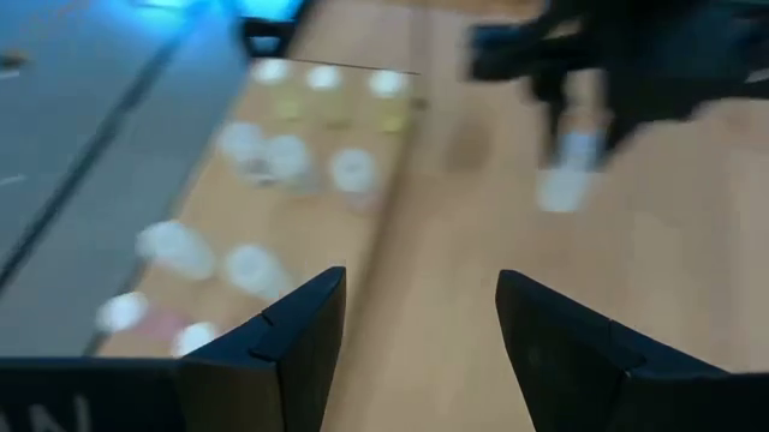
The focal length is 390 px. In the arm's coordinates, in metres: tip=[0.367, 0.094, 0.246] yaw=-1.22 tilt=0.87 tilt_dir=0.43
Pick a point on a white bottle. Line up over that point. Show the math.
White bottle: at (172, 246)
Spot straight below the gripper: (429, 391)
Offset right in the image ≈ -0.192 m
Offset up in the image ≈ 0.094 m
Image right, in the arm's axes = (cos(yaw), sin(yaw)) = (cos(-1.22), sin(-1.22)) = (0.344, -0.939)
Image up, in the arm's axes = (-sin(yaw), cos(yaw)) = (0.939, 0.344)
Move = offset right × image right + offset up × image up = -0.192 × (0.344, -0.939) + 0.094 × (0.939, 0.344) = (0.022, 0.213) m
Target = tip + move = (0.367, 0.094) + (0.022, 0.213) = (0.389, 0.307) m
Distance to move = √(0.022² + 0.213²) = 0.214 m
Lined up to begin with (within 0.02 m)? 0.214 ≥ 0.02, so no
